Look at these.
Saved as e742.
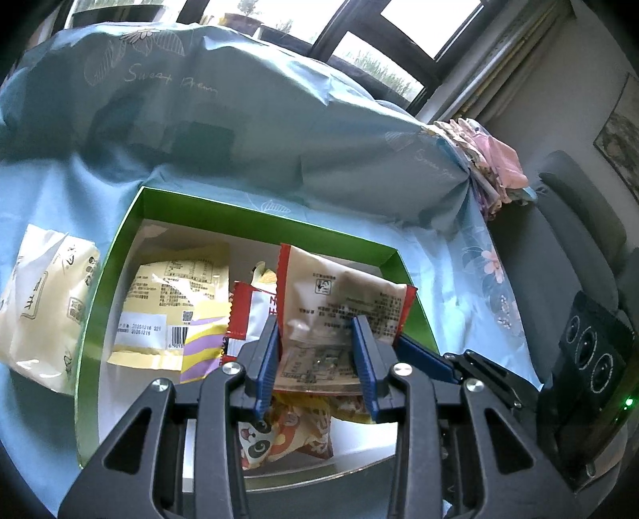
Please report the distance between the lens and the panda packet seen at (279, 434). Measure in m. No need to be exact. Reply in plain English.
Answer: I'd say 0.12 m.
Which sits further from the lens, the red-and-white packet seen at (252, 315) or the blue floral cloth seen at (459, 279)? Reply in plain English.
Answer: I think the blue floral cloth.
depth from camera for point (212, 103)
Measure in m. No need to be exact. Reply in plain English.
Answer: Estimated at 0.27 m.
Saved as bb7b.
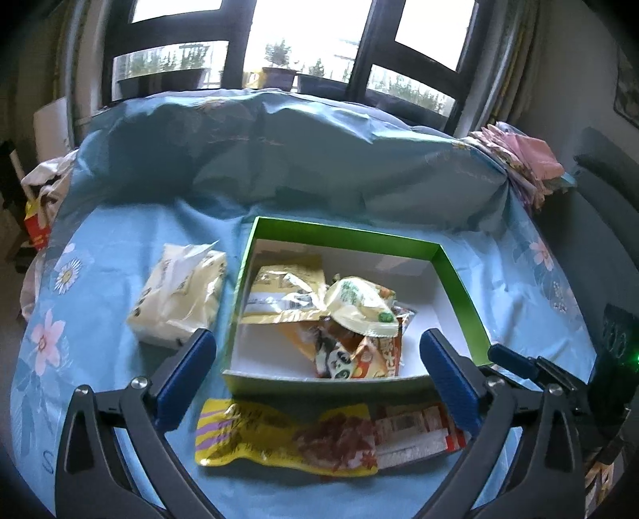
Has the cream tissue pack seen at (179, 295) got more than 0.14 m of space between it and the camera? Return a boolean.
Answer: True
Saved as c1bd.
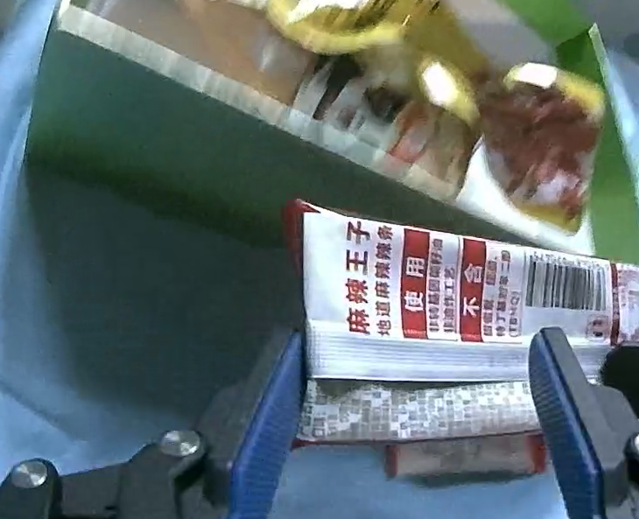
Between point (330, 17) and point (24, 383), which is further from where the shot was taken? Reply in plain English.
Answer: That would be point (330, 17).
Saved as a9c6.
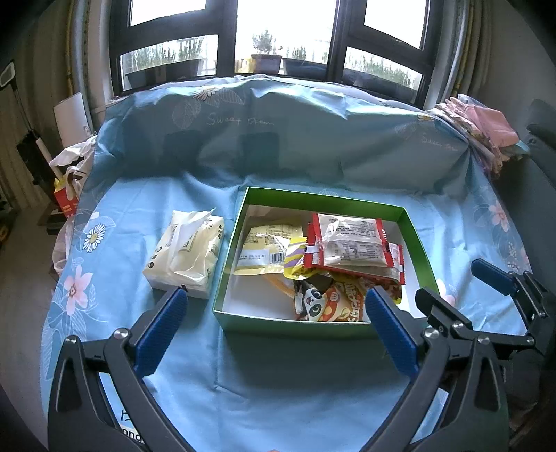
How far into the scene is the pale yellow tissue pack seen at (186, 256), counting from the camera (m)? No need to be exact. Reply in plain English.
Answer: Close to 0.24 m.
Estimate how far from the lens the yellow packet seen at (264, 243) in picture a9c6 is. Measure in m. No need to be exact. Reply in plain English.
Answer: It's 0.29 m away.
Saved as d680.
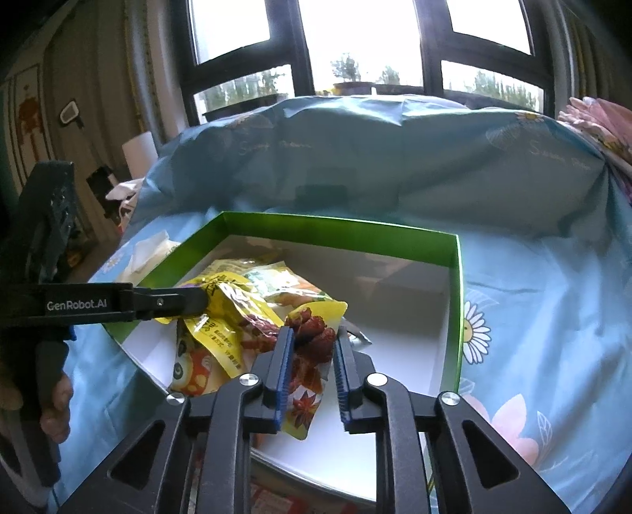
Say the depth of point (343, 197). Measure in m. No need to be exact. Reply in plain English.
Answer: 0.40 m from the camera.
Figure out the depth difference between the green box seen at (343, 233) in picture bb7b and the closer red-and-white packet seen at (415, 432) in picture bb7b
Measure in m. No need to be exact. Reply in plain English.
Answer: Around 0.14 m deeper.
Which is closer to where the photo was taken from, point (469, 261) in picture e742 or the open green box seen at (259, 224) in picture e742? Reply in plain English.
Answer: The open green box seen at (259, 224) in picture e742.
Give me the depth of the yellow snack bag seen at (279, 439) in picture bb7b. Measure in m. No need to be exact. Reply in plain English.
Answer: It's 0.16 m away.
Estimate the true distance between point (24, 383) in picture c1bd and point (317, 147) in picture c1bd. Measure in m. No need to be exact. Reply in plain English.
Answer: Best guess: 0.11 m.
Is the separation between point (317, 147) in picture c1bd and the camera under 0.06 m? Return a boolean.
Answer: False
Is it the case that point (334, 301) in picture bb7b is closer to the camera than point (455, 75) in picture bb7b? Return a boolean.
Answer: True
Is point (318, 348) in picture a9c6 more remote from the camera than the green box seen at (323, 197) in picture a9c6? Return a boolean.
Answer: False
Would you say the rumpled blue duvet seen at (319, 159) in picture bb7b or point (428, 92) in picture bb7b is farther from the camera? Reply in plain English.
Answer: Point (428, 92) in picture bb7b is deeper.
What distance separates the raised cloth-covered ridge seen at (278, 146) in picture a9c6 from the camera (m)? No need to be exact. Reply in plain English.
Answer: Close to 0.47 m.
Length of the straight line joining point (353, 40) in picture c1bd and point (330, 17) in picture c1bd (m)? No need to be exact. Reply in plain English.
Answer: It's about 0.01 m.
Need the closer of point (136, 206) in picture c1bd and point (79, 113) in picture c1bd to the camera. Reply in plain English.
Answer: Point (79, 113) in picture c1bd is closer to the camera.
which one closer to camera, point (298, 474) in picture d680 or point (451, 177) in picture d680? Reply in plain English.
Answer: Point (298, 474) in picture d680, I think.
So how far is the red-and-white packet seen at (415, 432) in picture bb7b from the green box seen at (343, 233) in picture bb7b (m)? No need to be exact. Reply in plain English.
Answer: They're about 0.25 m apart.
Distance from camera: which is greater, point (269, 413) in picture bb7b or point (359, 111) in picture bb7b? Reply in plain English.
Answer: point (359, 111) in picture bb7b
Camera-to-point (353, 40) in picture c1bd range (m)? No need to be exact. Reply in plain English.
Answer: That's 0.17 m.
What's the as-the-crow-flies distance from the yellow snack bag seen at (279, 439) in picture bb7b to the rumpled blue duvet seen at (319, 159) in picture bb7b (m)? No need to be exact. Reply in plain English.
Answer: Around 0.46 m, point to point.
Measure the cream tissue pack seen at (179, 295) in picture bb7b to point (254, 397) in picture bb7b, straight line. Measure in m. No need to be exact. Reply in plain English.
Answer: approx 0.12 m
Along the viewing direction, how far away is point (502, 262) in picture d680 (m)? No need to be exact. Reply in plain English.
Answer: Depth: 0.24 m.
